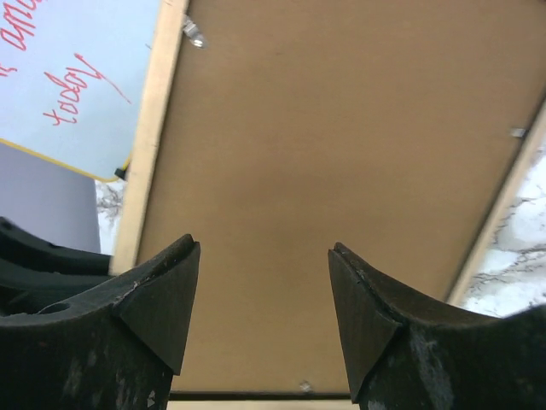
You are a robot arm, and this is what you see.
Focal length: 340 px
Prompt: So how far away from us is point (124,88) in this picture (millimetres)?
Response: Approx. 494 millimetres.

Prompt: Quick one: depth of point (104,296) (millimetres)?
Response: Approx. 85 millimetres.

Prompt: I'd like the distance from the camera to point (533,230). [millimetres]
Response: Approx. 323 millimetres.

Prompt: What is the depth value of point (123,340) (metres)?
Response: Approx. 0.077 metres.

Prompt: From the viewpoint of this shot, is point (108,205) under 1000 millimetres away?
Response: Yes.

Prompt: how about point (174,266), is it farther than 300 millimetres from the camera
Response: No.

